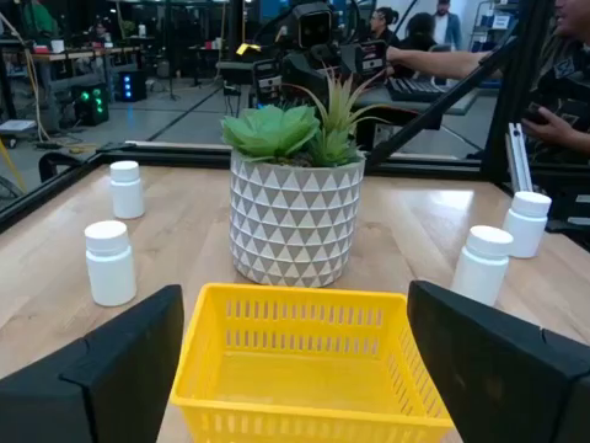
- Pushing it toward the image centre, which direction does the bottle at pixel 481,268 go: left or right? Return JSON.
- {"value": "left"}
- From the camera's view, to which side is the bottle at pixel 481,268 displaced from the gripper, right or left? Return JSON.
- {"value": "right"}
